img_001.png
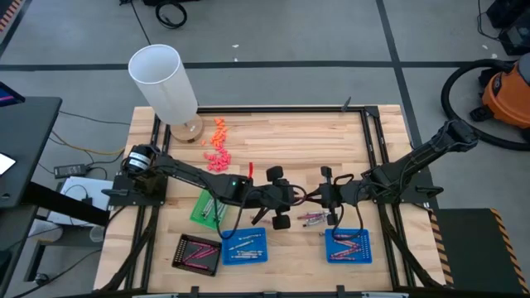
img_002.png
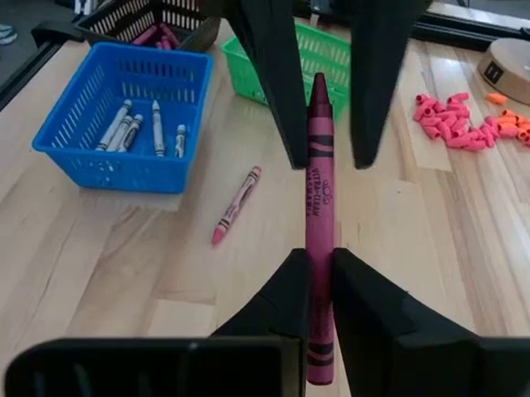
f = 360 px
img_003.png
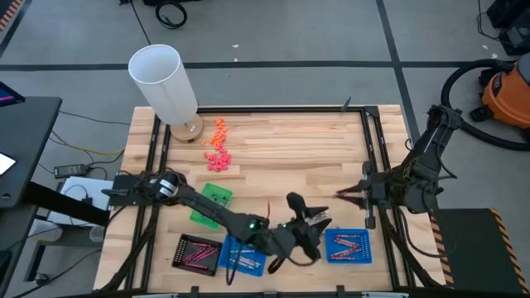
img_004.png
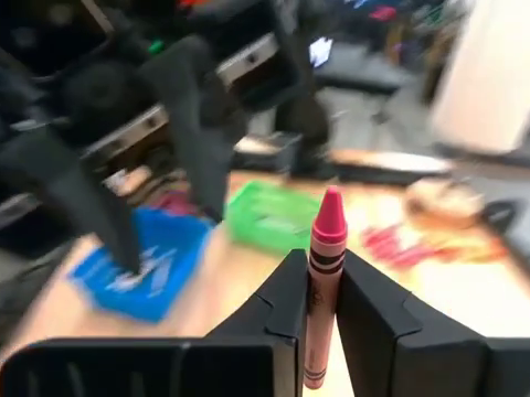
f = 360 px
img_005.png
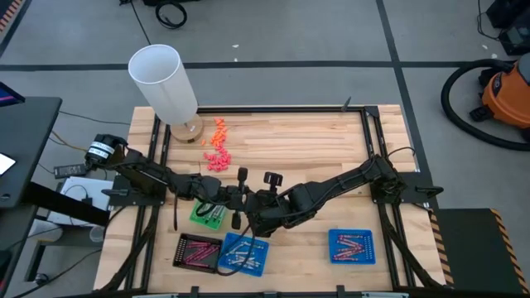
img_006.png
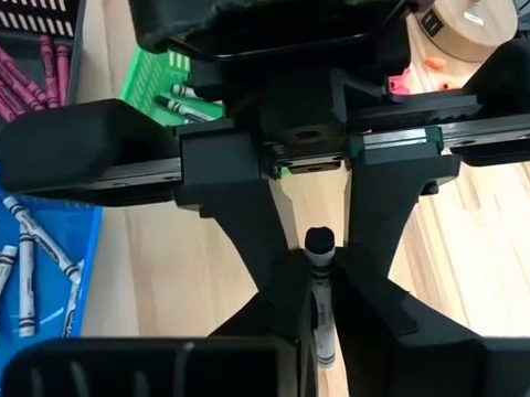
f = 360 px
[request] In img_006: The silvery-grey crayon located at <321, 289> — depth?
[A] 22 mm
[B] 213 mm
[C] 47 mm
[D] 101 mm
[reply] D
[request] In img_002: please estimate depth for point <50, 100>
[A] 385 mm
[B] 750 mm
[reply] A
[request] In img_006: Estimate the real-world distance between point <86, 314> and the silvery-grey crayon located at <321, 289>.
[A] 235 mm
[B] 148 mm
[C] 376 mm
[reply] A
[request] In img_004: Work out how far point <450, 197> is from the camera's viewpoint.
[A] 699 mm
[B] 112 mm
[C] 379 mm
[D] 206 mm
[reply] A
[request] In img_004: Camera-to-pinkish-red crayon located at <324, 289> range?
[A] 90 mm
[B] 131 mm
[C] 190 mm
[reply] A
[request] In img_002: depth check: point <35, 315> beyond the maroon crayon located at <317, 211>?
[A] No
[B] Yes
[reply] B
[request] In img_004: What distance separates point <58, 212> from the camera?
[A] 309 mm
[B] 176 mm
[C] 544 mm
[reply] B
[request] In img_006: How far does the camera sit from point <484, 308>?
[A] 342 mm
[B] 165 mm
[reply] A
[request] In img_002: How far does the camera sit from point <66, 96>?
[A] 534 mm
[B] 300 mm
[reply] B
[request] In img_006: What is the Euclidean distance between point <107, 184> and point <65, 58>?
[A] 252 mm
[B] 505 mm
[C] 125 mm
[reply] A
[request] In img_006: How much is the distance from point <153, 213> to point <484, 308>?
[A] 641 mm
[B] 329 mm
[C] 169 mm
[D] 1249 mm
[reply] B
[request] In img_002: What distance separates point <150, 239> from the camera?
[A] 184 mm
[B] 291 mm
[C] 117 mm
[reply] B
